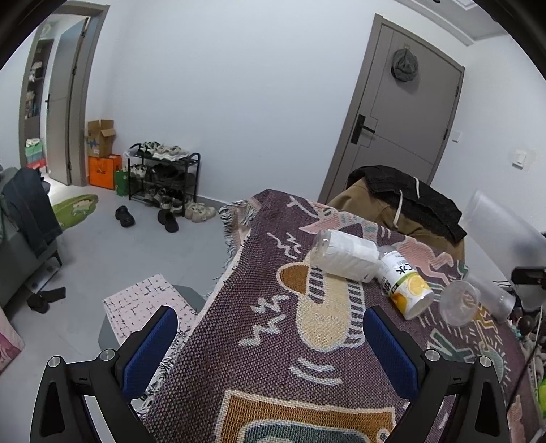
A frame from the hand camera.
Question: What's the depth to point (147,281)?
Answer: 0.59 m.

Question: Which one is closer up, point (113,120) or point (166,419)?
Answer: Point (166,419).

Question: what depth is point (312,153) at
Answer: 1.64 m.

